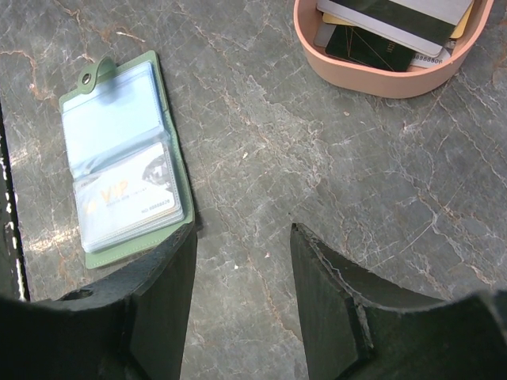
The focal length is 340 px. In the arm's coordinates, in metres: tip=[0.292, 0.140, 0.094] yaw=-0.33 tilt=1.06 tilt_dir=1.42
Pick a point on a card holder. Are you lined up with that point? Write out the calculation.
Card holder: at (132, 191)
Going straight down, the gripper lands at: (282, 233)
Gap right in the picture ≈ -0.112 m
Gap up in the picture ≈ 0.031 m
Picture right, in the arm's axes = (cos(yaw), sin(yaw)) = (cos(-0.33), sin(-0.33)) = (0.946, -0.324)
Picture up, in the arm's axes = (-sin(yaw), cos(yaw)) = (0.324, 0.946)
Move = gap right × picture right + gap up × picture up = -0.112 × (0.946, -0.324) + 0.031 × (0.324, 0.946) = (-0.096, 0.066) m
Target = tip + move = (0.292, 0.140) + (-0.096, 0.066) = (0.196, 0.206) m
Distance to move = √((-0.096)² + 0.066²) = 0.116 m
Lined up (within 0.02 m)? 0.116 ≥ 0.02, so no
